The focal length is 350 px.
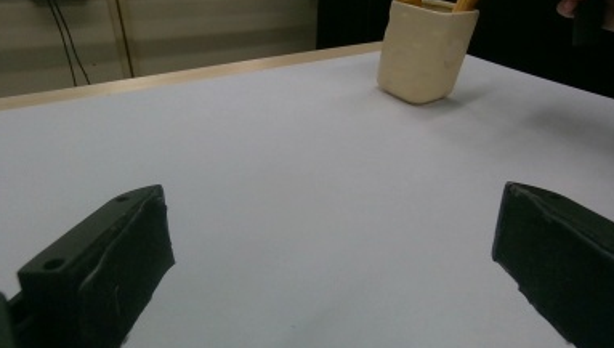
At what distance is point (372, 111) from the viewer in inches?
16.30

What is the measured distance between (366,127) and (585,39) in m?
0.259

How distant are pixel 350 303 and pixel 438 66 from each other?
31.6 cm

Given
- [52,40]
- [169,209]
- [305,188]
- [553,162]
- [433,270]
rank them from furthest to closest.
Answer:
1. [52,40]
2. [553,162]
3. [305,188]
4. [169,209]
5. [433,270]

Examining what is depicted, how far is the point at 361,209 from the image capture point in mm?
267

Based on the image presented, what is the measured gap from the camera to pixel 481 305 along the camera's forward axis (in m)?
0.206

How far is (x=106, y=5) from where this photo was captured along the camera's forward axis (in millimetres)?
1226

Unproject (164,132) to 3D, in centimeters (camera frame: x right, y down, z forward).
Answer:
(-13.8, -4.0, 33.3)

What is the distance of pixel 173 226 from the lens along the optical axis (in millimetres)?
234

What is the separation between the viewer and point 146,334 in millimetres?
172

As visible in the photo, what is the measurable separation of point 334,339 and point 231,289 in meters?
0.063

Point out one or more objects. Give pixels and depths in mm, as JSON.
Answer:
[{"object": "cup", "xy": [425, 50], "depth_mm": 398}]

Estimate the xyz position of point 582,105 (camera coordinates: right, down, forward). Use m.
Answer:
(0.383, -0.096, 0.491)

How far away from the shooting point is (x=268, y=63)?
1.815 ft

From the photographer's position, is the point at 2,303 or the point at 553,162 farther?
the point at 553,162

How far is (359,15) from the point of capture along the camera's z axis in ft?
4.207

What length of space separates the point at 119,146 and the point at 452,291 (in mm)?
289

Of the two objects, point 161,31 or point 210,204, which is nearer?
point 210,204
